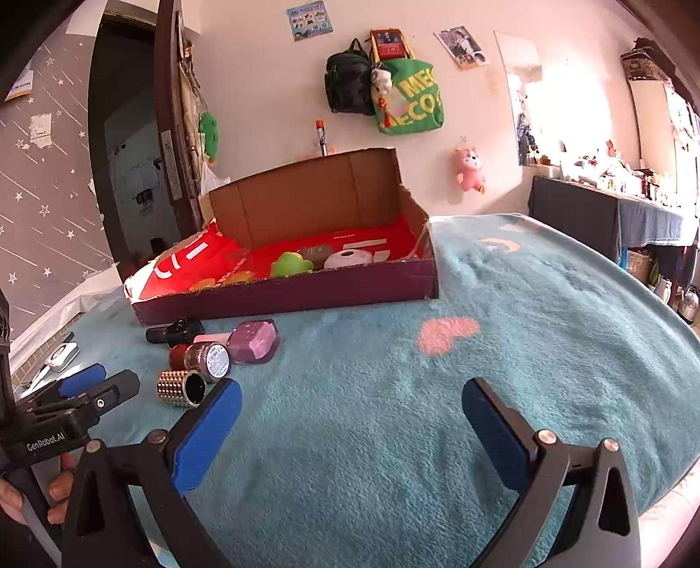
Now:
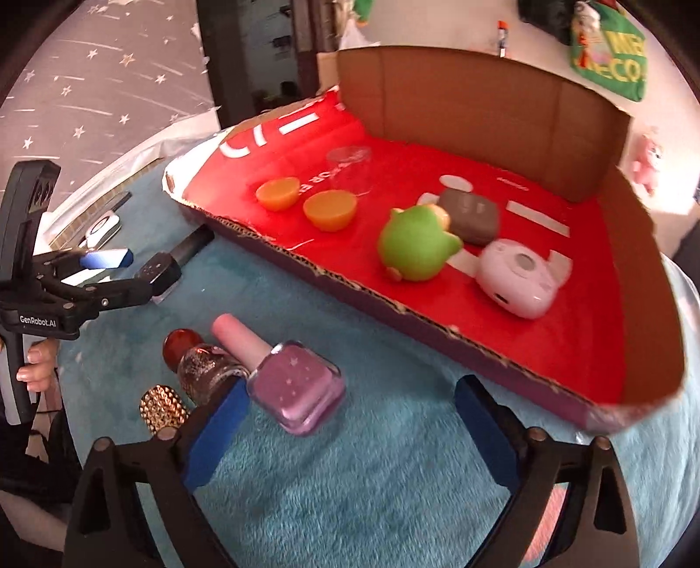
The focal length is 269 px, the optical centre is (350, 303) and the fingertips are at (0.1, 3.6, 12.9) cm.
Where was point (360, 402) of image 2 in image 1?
[289, 338]
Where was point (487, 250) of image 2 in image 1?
[326, 260]
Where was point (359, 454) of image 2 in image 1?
[299, 353]
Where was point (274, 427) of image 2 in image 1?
[249, 367]
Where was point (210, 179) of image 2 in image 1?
[152, 293]
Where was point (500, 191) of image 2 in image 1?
[335, 242]
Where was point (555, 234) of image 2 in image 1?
[377, 245]
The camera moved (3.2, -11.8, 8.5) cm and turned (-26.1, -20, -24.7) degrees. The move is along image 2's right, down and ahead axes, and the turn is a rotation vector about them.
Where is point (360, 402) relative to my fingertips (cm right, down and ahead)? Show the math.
Match in image 1: (289, 338)
Lens distortion: small
With the camera's turn undone = (289, 338) rotated by (26.1, 20, 24.7) degrees = (400, 206)
Parallax in y = 206 - 402 = -196 px
Pixels from centre = 206 - 303 = -97 px
Depth = (focal length * move down - pixels from centre * move ahead) / parallax = (269 * (-11.8) - (-97) * 8.5) / (-196) = (-3174.2 - (-824.5)) / (-196) = -2349.7 / (-196) = 12.0 cm
Right of the camera ≈ 0.4 cm
Down from the camera ≈ 4.6 cm
Offset = (right, down, depth) - fingertips = (0.4, 4.6, 12.0) - (0.1, 3.6, 12.9) = (0.3, 1.0, -0.9) cm
Between the fingers? yes
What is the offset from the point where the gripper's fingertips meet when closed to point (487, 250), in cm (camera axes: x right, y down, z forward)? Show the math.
Match in image 1: (326, 260)
Lens distortion: significant, but it mostly cancels in the depth
With the camera's turn undone = (326, 260) rotated by (26.1, 20, 24.7) degrees = (483, 126)
Parallax in y = 126 - 250 = -124 px
Pixels from centre = 126 - 303 = -177 px
Depth = (focal length * move down - pixels from centre * move ahead) / parallax = (269 * (-11.8) - (-177) * 8.5) / (-124) = (-3174.2 - (-1504.5)) / (-124) = -1669.7 / (-124) = 13.5 cm
Right of the camera ≈ 7.7 cm
Down from the camera ≈ -3.0 cm
Offset = (right, down, depth) - fingertips = (7.7, -3.0, 13.5) - (0.1, 3.6, 12.9) = (7.6, -6.6, 0.6) cm
Between the fingers? no
